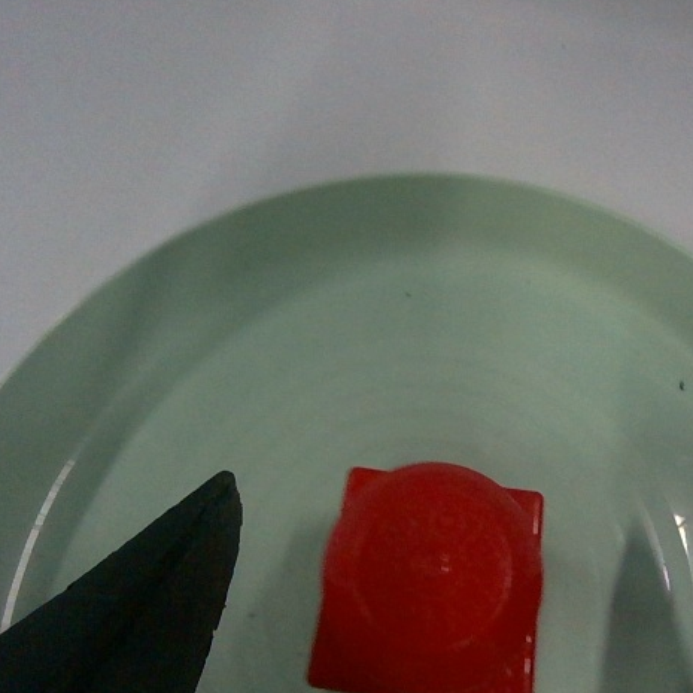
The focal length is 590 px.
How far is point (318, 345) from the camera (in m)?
0.14
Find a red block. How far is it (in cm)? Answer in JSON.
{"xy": [432, 571], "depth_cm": 8.4}
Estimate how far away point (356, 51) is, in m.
0.20
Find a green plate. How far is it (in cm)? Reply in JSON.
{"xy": [489, 325], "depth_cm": 14.8}
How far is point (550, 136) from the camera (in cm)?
18.6
